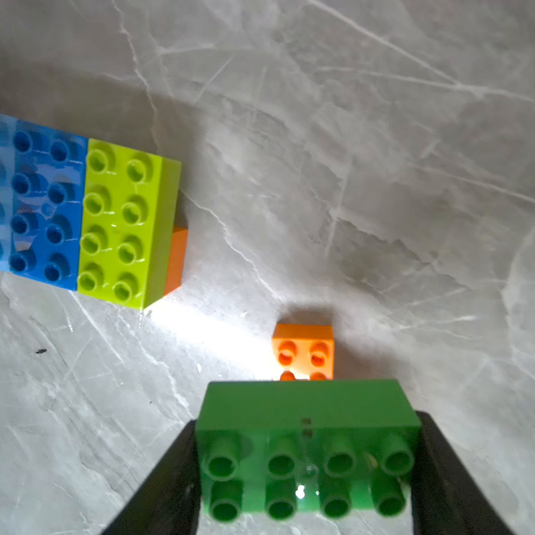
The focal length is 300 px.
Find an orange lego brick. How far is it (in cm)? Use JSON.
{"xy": [302, 344], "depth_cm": 15.3}
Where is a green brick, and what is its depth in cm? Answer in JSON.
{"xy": [323, 435], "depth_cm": 8.3}
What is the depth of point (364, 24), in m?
0.14
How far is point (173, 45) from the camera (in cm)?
14.8
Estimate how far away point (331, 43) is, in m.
0.14
